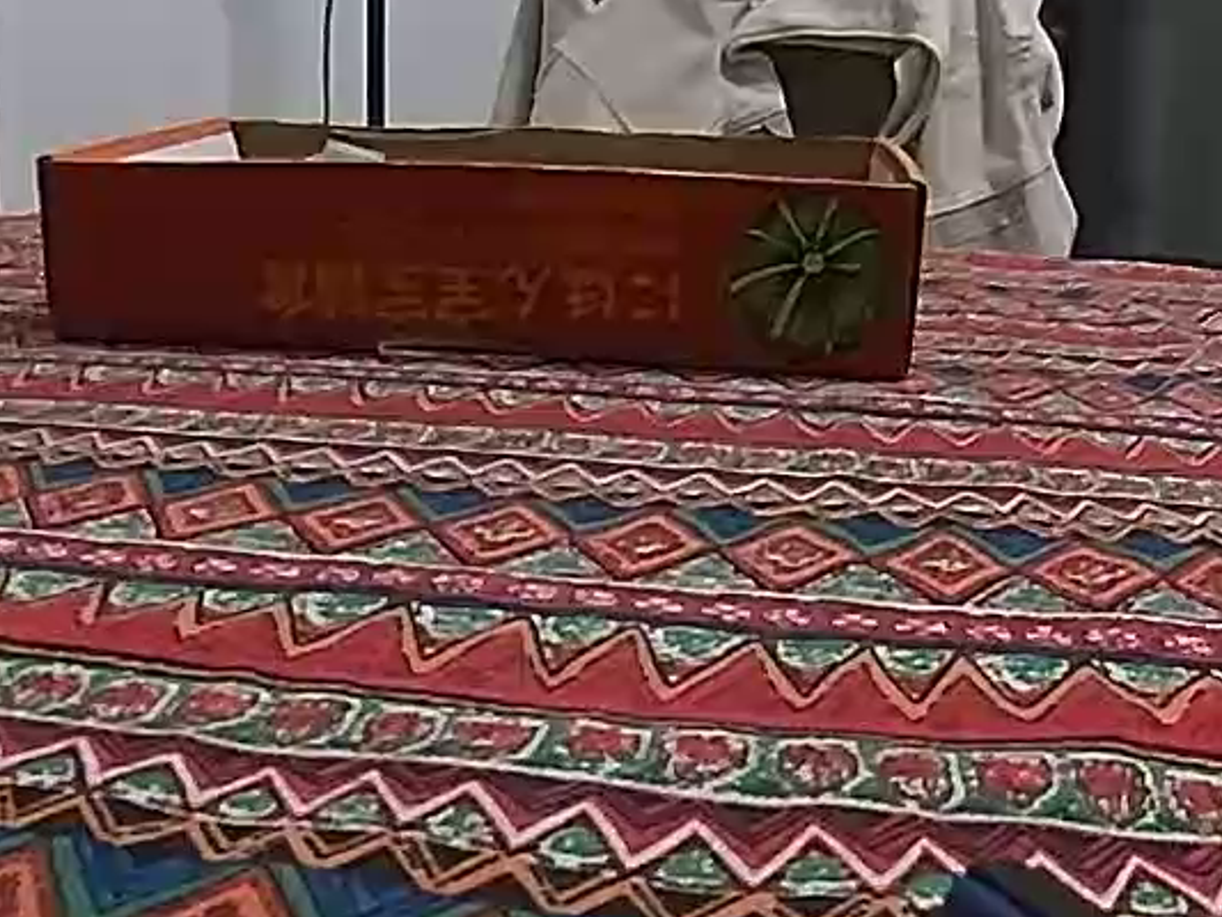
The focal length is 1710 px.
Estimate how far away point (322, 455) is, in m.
0.493
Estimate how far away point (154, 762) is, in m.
0.289
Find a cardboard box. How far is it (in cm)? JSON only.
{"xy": [214, 228], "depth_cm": 62.9}
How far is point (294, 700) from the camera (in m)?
0.321
